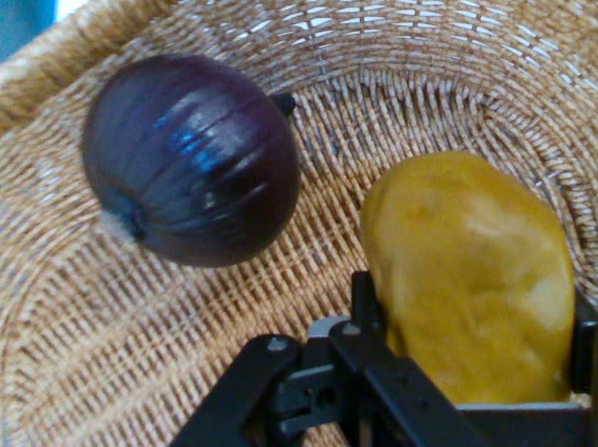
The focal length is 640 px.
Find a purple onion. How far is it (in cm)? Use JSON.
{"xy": [192, 175], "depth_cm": 19.2}
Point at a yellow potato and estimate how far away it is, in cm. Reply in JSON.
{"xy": [466, 273], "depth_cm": 14.7}
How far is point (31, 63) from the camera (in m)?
0.20
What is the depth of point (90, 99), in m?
0.23
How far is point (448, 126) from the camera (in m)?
0.27
